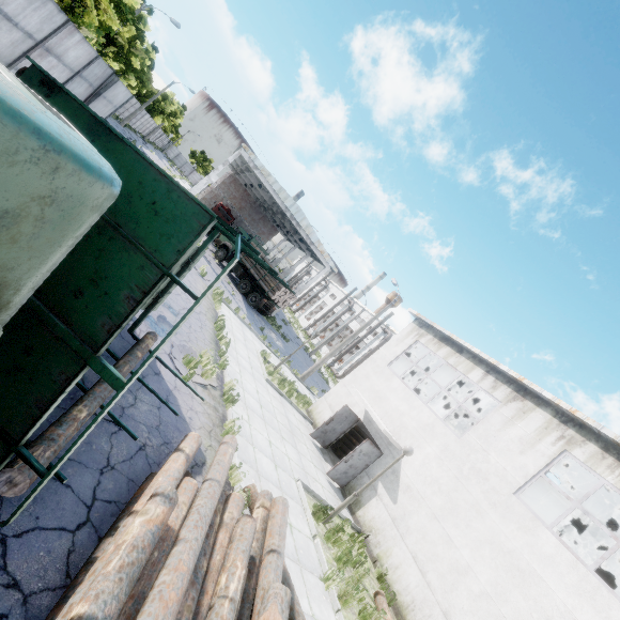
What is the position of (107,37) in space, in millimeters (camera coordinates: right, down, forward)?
(-8960, -12045, 14877)

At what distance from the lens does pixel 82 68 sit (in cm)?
1060

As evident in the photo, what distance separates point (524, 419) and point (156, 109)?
7763 cm

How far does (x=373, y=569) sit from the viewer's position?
436 inches

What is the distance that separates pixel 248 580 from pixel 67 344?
13.9ft

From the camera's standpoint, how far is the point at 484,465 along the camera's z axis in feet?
37.6

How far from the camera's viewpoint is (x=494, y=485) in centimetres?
1087

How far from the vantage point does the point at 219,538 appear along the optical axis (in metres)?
5.08

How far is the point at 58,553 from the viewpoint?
3.75 m

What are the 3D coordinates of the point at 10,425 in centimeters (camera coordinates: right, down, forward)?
(-259, 100, 299)

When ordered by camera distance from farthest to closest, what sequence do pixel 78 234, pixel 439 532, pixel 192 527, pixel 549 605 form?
1. pixel 439 532
2. pixel 549 605
3. pixel 192 527
4. pixel 78 234

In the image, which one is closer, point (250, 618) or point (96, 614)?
point (96, 614)

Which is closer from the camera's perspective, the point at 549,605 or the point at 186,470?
the point at 186,470

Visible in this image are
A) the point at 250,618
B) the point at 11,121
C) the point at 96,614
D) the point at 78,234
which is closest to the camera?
the point at 11,121

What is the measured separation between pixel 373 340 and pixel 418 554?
135ft

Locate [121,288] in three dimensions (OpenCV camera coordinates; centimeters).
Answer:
(-166, -20, 301)

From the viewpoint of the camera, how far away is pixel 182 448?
5.77 metres

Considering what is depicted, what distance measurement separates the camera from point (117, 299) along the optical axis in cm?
301

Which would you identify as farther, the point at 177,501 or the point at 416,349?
the point at 416,349

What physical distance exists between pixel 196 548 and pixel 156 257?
3438 mm

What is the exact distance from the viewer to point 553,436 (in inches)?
427

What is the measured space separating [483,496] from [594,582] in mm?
2986

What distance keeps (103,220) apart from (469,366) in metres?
14.8
